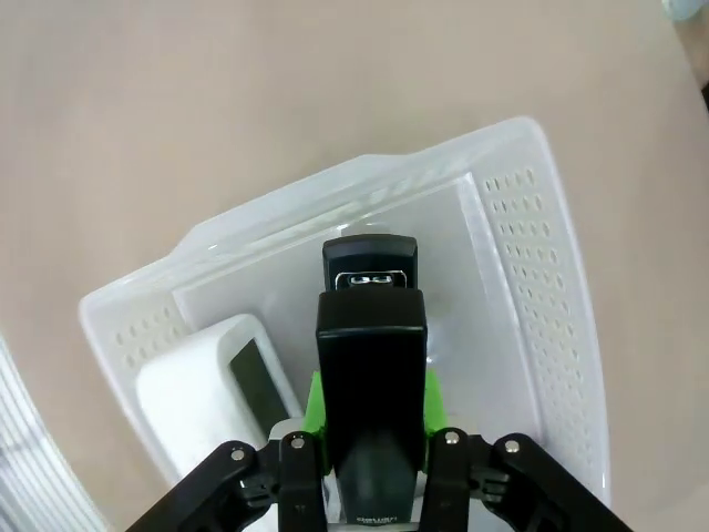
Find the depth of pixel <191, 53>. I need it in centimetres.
approximately 21.0 cm
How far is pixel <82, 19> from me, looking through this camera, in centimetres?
approximately 20.4 cm
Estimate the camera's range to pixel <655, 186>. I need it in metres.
approximately 0.220 m
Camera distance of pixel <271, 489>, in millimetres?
approximately 93 mm
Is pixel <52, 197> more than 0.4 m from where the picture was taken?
no
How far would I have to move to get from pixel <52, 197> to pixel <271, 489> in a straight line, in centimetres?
approximately 25.4 cm
